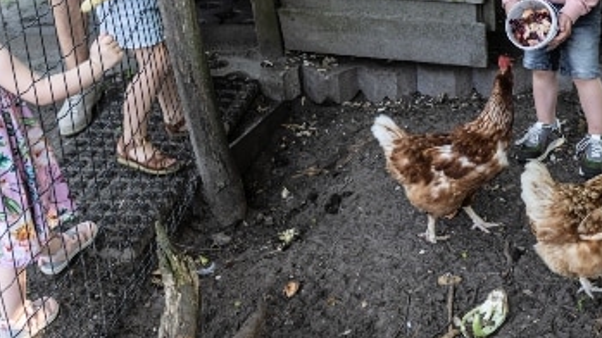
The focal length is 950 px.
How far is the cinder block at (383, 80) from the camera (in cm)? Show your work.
Opposite edges: (357, 81), (416, 81)
True size ≈ 31.1 cm
Apparent size = 416 - 357 = 59 px
Depth = focal length × true size / apparent size = 950 × 31.1 / 59 = 500.8 cm
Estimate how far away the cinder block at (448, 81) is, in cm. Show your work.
Opposite edges: (416, 80), (472, 84)
True size ≈ 29.4 cm
Apparent size = √((472 - 416)² + (84 - 80)²) = 56 px
Depth = focal length × true size / apparent size = 950 × 29.4 / 56 = 498.8 cm
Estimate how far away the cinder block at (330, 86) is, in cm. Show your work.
Opposite edges: (302, 83), (358, 84)
True size ≈ 29.6 cm
Apparent size = √((358 - 302)² + (84 - 83)²) = 56 px
Depth = focal length × true size / apparent size = 950 × 29.6 / 56 = 502.1 cm
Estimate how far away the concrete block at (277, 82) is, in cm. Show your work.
Opposite edges: (257, 80), (301, 80)
True size ≈ 22.9 cm
Apparent size = 301 - 257 = 44 px
Depth = focal length × true size / apparent size = 950 × 22.9 / 44 = 494.4 cm
